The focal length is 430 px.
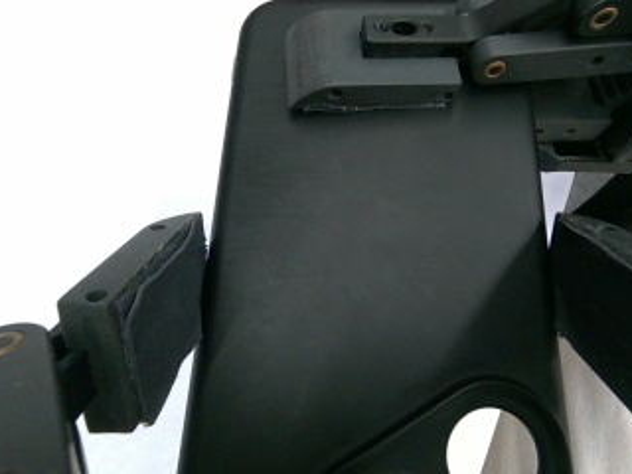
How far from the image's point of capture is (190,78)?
21.5cm

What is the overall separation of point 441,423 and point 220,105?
0.183 metres

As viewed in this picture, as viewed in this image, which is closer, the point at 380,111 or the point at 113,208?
the point at 380,111

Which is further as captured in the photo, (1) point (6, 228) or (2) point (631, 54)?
(1) point (6, 228)

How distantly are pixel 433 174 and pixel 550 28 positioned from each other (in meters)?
0.043

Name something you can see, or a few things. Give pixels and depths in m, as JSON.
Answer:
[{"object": "plate", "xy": [366, 257], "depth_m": 0.085}]

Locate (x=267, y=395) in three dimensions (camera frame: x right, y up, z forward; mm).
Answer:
(-9, -30, 80)

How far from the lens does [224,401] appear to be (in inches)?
3.18

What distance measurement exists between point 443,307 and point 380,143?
0.037m

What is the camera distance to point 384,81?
0.087 metres

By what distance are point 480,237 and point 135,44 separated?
0.199 m

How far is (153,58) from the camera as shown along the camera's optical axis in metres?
0.214

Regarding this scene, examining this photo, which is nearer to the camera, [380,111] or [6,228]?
[380,111]

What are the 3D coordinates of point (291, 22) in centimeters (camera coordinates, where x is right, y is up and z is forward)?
(-0.6, 5.2, 10.5)

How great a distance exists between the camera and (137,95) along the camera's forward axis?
206 mm

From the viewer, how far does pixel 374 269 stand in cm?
8.5

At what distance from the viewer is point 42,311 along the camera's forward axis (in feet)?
0.556

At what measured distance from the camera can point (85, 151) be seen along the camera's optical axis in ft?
0.630
